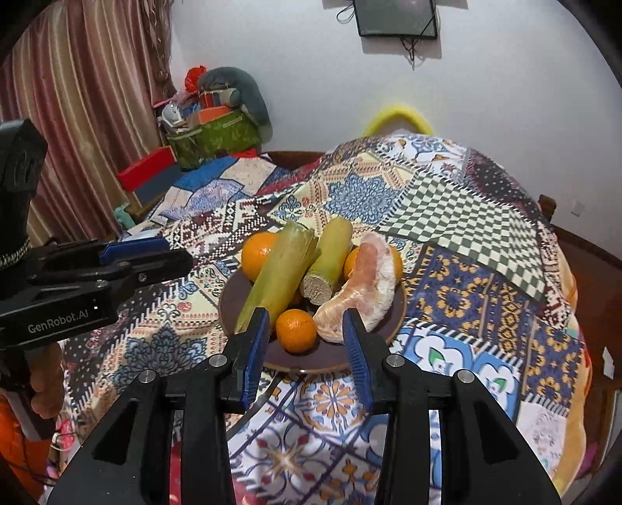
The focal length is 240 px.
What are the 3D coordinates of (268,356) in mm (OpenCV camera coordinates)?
(-29, 83, 188)

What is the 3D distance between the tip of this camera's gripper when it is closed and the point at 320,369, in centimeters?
6.2

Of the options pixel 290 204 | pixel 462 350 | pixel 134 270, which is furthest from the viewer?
pixel 290 204

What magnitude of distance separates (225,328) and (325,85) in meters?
1.406

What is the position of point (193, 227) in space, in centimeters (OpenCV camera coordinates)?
(-18.2, -5.0, 36.6)

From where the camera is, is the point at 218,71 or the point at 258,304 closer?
the point at 258,304

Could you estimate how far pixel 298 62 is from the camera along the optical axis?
1069 mm

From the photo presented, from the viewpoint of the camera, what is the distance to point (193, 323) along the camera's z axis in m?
0.243

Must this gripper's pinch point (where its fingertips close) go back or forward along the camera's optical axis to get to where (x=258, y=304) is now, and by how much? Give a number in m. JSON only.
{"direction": "forward", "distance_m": 0.065}

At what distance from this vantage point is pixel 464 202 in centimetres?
34.2

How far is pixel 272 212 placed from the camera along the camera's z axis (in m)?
0.385

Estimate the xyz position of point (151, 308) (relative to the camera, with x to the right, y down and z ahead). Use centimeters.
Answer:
(-18.4, 6.1, 24.3)

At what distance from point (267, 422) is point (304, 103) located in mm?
1544

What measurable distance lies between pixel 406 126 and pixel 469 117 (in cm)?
36.9

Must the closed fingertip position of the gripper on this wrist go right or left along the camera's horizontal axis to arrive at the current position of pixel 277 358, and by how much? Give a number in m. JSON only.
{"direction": "left", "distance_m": 0.023}

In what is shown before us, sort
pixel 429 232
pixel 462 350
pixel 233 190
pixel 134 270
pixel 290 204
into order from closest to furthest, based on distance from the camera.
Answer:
pixel 134 270, pixel 462 350, pixel 429 232, pixel 290 204, pixel 233 190

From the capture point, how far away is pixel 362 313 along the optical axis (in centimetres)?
19.1

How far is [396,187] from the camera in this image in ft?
1.286

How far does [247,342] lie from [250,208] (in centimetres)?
32.3

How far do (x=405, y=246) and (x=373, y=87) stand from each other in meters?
1.179

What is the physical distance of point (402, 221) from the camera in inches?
12.91

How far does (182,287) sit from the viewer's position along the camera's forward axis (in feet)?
0.861

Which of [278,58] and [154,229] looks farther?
[278,58]

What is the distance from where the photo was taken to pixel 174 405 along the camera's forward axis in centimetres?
6.2

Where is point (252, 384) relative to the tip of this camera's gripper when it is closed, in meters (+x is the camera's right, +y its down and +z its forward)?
(-0.019, 0.007, -0.056)

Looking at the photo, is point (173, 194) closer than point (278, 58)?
Yes

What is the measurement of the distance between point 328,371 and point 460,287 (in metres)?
0.178
